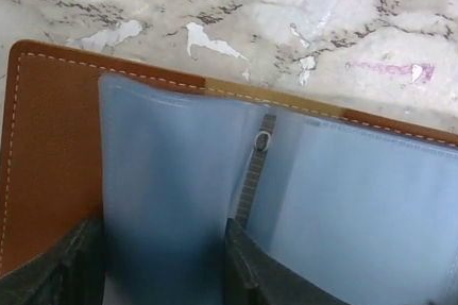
Work out how far the gripper fingertips are from the holder @ 44,147. Measure in centimeters.
4.6
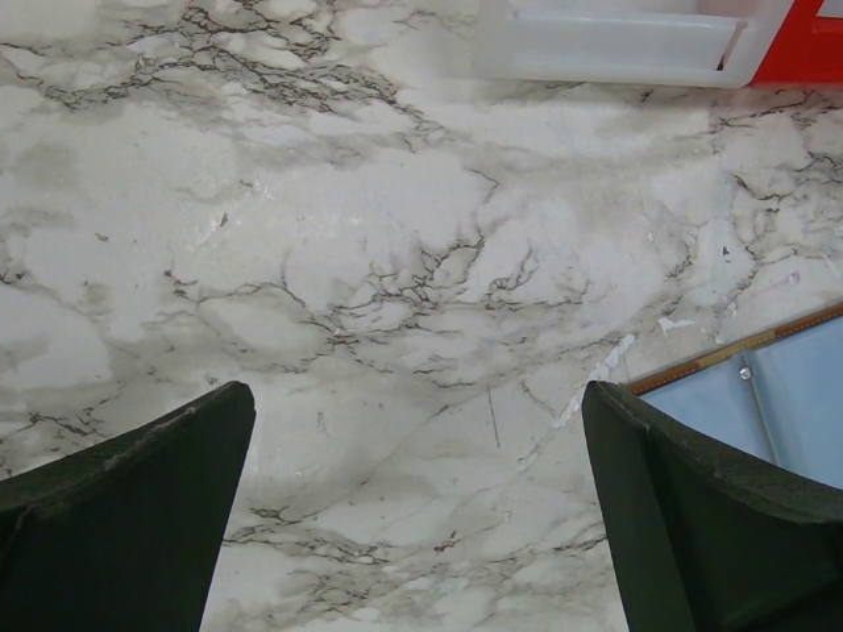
Work out how far the gripper fingertips are from the holder @ 839,402. Measure in centimeters.
24.3
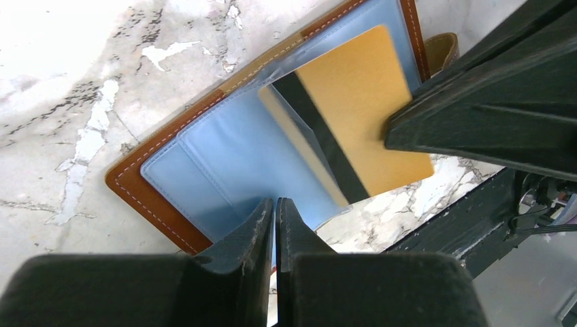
Work out how far the gripper fingertips are from the gold card @ 354,95. Measure in centimeters.
6.5
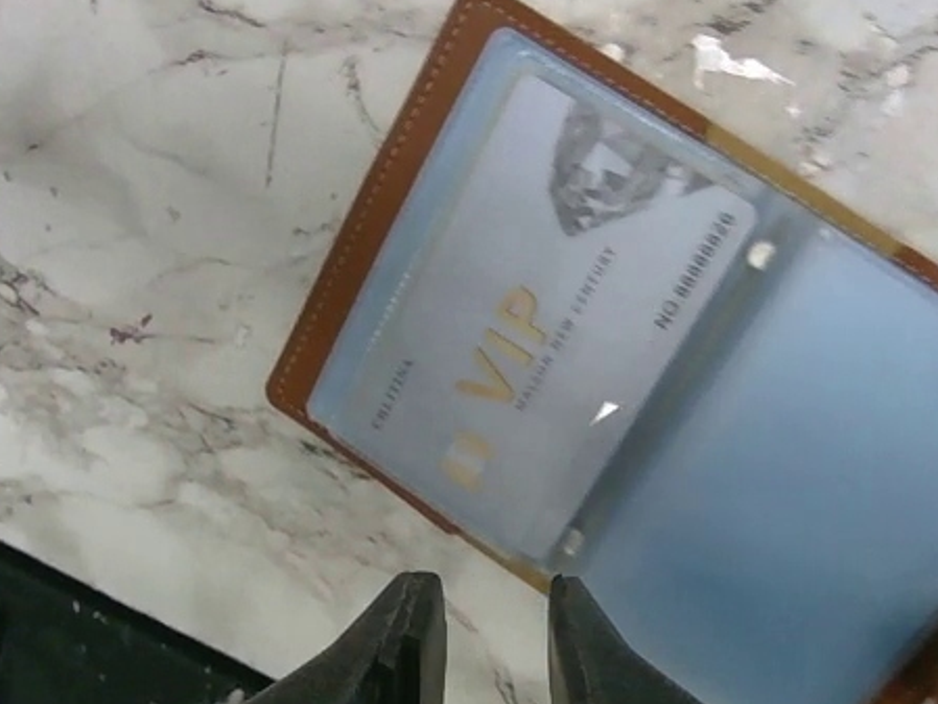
Work out how far the gripper fingertips are from the open brown leather-like card holder @ 888,414. Measure in centimeters.
8.2
